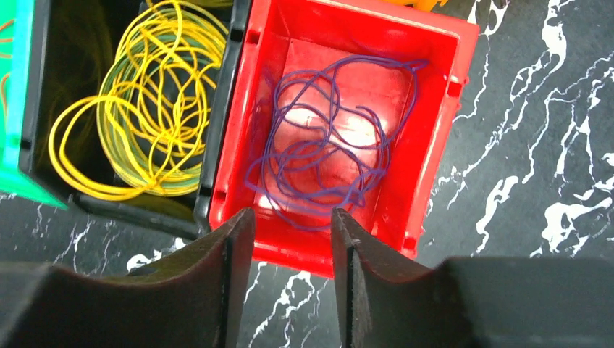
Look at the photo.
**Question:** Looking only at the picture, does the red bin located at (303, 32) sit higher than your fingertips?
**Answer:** yes

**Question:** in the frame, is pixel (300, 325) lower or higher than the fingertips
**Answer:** lower

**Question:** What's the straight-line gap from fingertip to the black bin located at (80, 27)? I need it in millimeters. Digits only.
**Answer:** 182

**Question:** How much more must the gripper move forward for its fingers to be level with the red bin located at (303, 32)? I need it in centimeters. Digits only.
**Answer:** 13.5

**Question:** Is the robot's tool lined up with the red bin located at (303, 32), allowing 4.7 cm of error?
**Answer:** yes

